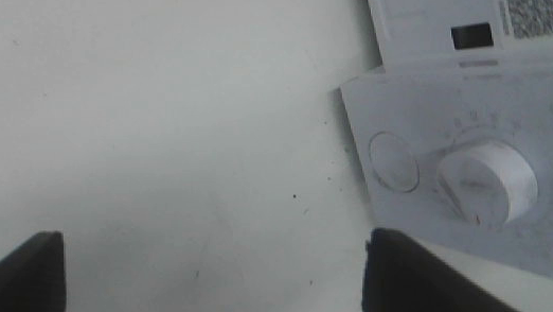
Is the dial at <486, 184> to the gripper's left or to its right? right
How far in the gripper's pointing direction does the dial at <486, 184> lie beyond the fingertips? about 9.5cm
